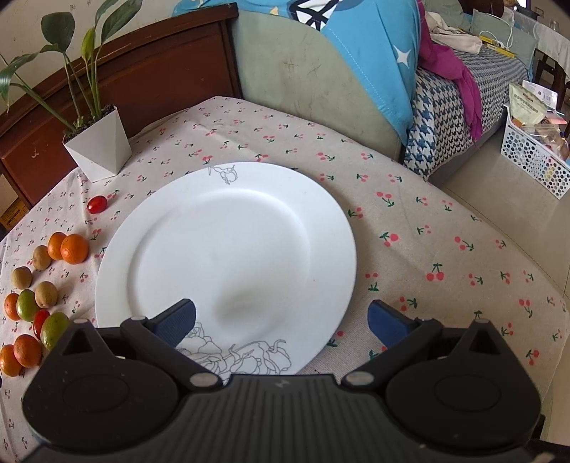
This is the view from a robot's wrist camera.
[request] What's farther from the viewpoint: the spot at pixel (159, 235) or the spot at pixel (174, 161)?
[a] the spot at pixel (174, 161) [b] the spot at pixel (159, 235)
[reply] [a]
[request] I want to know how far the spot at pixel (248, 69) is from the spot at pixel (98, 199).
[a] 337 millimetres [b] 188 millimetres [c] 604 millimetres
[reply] [a]
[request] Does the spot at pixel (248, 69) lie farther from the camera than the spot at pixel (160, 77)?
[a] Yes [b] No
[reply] [a]
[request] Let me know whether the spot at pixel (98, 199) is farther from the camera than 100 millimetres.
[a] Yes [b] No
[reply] [a]
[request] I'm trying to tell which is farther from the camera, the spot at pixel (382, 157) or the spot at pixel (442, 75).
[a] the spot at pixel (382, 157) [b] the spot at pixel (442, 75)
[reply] [b]
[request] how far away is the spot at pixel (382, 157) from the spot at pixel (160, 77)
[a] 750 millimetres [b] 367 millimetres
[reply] [b]
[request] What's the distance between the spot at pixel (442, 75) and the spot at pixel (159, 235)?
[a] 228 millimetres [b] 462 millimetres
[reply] [b]
